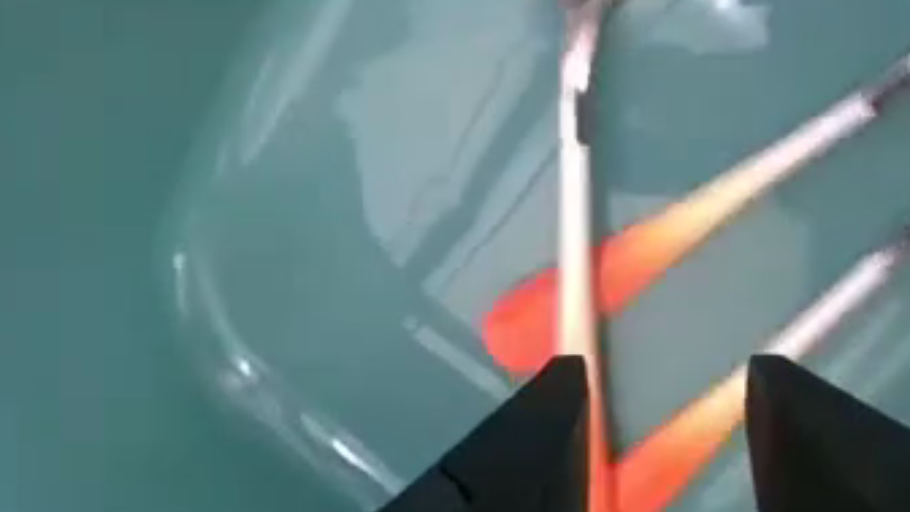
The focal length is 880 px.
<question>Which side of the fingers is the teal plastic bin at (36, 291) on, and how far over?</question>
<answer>left by 11.9 cm</answer>
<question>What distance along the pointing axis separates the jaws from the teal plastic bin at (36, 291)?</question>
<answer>6.1 cm</answer>
